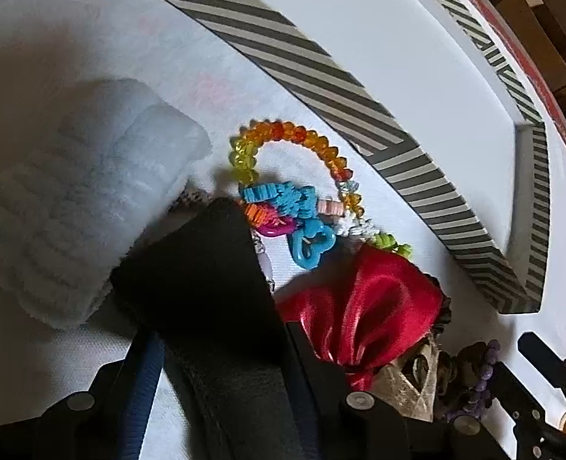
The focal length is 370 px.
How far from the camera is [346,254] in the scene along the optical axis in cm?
16.2

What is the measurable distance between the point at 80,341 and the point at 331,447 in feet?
0.311

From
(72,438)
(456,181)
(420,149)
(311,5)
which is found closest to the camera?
(72,438)

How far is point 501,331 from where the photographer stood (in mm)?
258

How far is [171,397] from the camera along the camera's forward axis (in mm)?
126

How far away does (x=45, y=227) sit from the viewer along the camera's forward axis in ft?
0.278

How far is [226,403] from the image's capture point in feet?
0.365

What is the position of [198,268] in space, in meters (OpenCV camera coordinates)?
(-0.025, 0.011, 0.106)

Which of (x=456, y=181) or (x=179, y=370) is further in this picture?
(x=456, y=181)

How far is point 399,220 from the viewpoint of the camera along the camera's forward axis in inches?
8.04

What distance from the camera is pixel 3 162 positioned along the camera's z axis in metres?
0.107

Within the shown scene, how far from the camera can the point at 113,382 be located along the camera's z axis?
0.078 m

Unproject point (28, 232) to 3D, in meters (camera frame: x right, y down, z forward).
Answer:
(-0.069, 0.000, 0.083)

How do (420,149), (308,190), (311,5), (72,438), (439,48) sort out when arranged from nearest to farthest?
(72,438) < (308,190) < (420,149) < (311,5) < (439,48)

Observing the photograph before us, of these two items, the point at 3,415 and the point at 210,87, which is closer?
the point at 3,415

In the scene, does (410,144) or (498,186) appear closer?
(410,144)

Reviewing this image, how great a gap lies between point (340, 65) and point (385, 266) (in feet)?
0.292

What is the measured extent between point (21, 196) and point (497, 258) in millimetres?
241

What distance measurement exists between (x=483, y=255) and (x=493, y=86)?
0.728 feet

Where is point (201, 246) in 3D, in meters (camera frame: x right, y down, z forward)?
(-0.024, 0.005, 0.106)

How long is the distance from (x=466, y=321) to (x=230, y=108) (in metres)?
0.205

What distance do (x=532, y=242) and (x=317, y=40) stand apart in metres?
0.237

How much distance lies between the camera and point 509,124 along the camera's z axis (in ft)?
1.084
